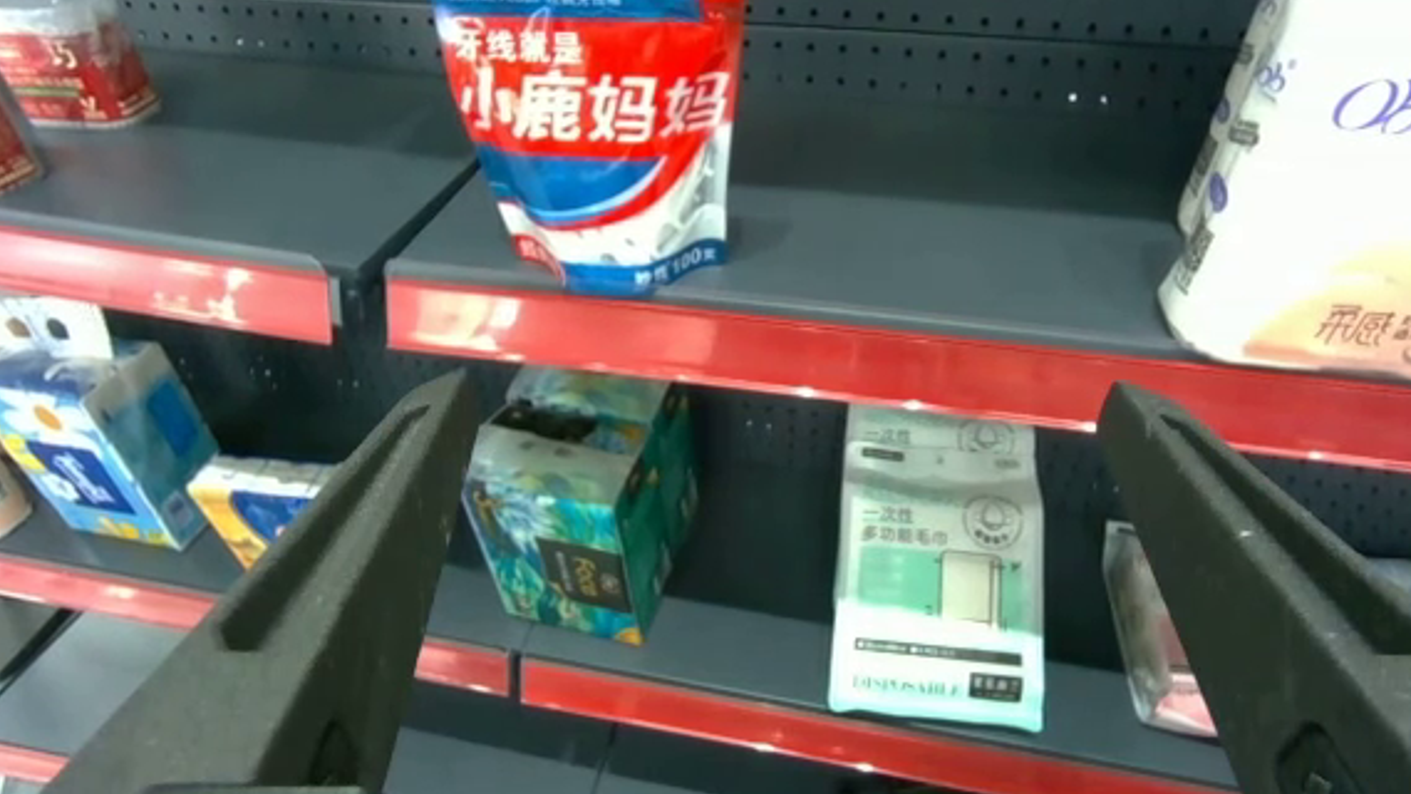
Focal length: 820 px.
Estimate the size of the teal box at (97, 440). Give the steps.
Actual span ≈ 15.2 cm
Edges: (40, 488), (174, 378)
Apparent span = √((174 - 40)² + (488 - 378)²) = 173 px
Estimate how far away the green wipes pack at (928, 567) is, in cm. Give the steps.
Actual span ≈ 16.1 cm
Edges: (840, 562), (1040, 575)
Apparent span = √((1040 - 840)² + (575 - 562)²) = 200 px
Distance from the camera = focal length · actual span / apparent span = 820 · 16.1 / 200 = 66.0 cm
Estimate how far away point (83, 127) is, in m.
0.546
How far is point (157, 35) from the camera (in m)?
0.655
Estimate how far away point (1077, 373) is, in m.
0.390
